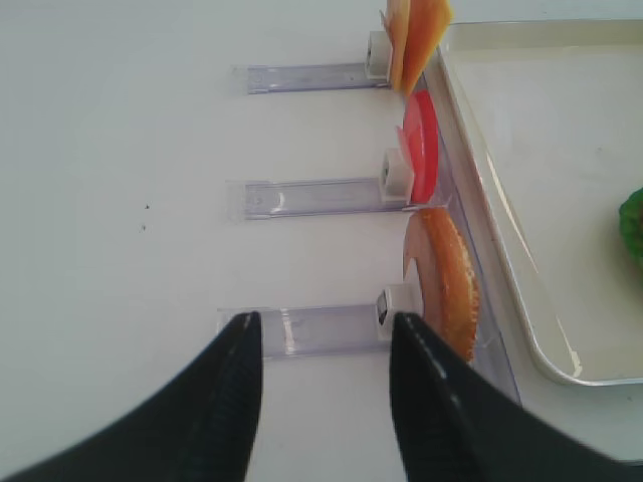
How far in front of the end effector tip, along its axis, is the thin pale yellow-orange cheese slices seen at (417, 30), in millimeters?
349 mm or so.
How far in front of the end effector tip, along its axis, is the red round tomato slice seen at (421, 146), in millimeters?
229 mm or so.
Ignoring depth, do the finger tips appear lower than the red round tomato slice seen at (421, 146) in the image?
Yes.
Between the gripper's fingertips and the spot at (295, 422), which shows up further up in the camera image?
In the camera image, the gripper's fingertips appear further up.
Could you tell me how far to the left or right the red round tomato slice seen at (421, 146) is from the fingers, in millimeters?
Roughly 69 mm right.
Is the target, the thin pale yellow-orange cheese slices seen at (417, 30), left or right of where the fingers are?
I'd say right.
